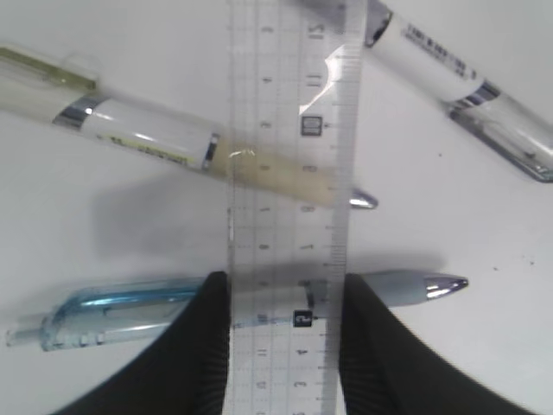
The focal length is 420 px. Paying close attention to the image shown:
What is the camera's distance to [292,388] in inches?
5.16

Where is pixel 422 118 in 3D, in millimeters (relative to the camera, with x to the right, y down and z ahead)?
(44, -23, 129)

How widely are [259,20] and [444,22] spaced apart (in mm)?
52

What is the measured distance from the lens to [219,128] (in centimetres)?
12.1

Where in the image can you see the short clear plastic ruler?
(289, 217)

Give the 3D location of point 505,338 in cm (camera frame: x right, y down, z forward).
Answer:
(8.5, 5.4, 15.9)

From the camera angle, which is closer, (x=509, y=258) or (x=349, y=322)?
(x=349, y=322)

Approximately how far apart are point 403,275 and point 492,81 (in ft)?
0.213

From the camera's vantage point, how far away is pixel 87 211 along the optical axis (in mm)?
125

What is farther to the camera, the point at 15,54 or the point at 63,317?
the point at 63,317

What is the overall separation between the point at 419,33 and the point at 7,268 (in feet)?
0.440

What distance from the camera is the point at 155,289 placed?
0.133m

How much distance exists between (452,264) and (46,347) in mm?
130

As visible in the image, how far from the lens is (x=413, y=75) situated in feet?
0.382

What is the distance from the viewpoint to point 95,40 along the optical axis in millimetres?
111

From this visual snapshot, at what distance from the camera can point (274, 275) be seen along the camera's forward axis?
122 mm

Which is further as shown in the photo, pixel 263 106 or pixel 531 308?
pixel 531 308

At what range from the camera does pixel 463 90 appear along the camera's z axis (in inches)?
4.62
